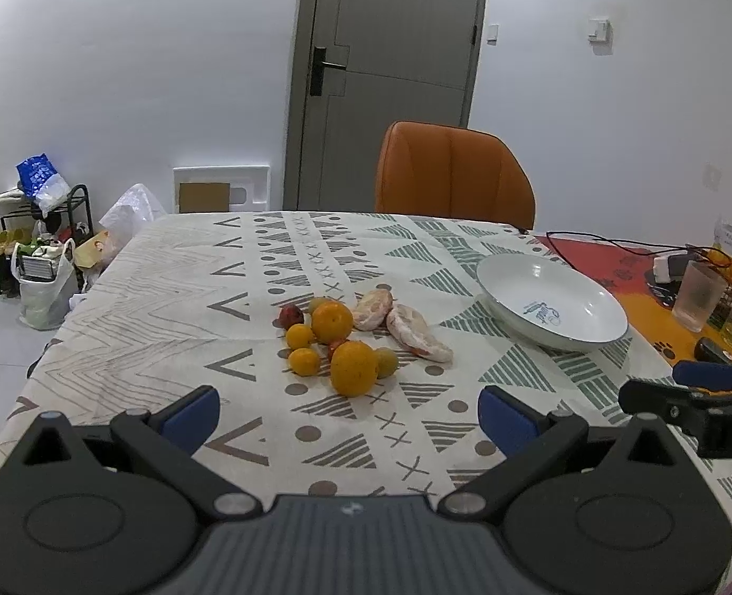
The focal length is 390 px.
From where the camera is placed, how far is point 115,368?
28.4 cm

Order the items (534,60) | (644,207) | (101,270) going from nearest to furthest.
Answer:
(644,207) → (534,60) → (101,270)

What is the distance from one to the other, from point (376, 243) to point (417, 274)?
9.8 cm

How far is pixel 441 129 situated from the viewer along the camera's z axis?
96.0cm

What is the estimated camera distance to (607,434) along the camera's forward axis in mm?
82

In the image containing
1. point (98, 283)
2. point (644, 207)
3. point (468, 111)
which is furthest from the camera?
point (468, 111)

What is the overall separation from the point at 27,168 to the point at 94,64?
56.2 cm

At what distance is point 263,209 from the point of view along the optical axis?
5.857 feet

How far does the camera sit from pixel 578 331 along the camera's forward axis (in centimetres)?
42.5

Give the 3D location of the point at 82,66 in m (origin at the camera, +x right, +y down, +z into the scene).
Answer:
(-1.284, -1.061, 1.200)

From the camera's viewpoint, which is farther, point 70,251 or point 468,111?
point 468,111

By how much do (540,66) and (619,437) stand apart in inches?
63.47

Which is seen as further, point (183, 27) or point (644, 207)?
point (183, 27)

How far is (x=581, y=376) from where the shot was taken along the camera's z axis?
14.12 inches

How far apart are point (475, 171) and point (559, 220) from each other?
1.661 ft

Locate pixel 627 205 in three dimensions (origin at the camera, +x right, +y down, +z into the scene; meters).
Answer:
(0.780, -0.271, 0.958)

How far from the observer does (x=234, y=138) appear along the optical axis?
1609mm

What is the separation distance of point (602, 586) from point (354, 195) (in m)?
1.929

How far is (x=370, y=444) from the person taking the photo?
0.265 meters

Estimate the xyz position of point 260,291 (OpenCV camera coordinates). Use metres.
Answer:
(-0.112, -0.006, 0.409)

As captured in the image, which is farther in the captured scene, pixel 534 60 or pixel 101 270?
pixel 101 270

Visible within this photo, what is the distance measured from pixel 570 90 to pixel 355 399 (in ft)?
4.447

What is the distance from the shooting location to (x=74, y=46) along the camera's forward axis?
3.717 ft
